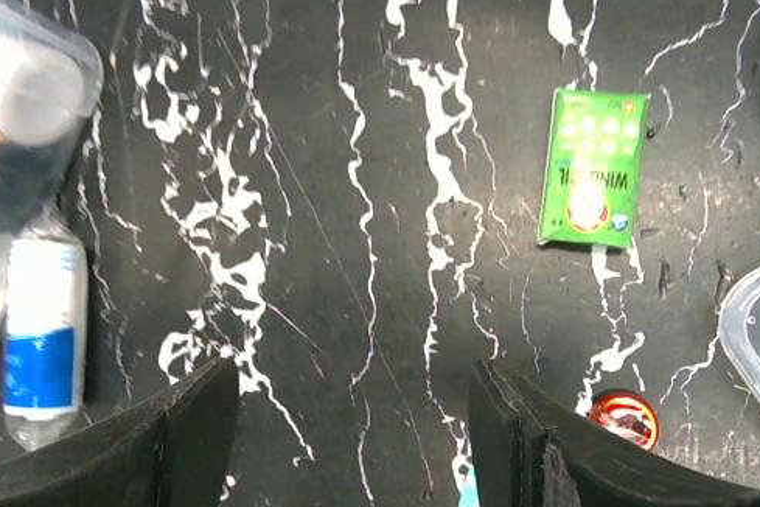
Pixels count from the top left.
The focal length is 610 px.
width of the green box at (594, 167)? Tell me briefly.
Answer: 3.4 cm, roughly.
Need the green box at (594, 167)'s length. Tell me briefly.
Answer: close to 5.6 cm
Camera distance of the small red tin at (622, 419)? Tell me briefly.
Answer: Approximately 23.6 cm.
